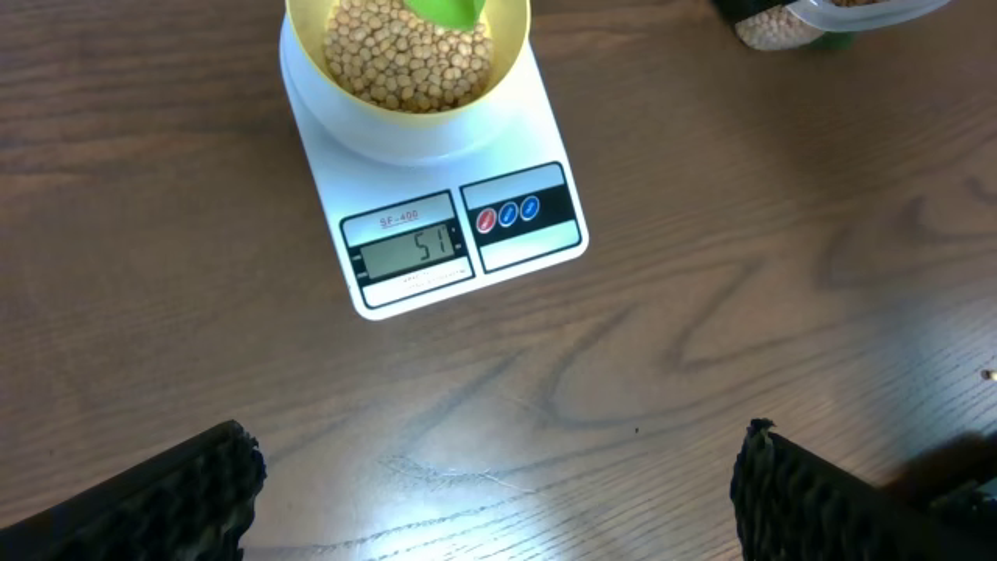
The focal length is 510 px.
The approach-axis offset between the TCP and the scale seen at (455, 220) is 9 inches.
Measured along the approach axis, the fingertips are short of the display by 8 inches.
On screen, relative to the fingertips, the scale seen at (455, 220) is higher.
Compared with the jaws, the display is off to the left.
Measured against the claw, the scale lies left.
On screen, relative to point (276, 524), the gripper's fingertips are higher.
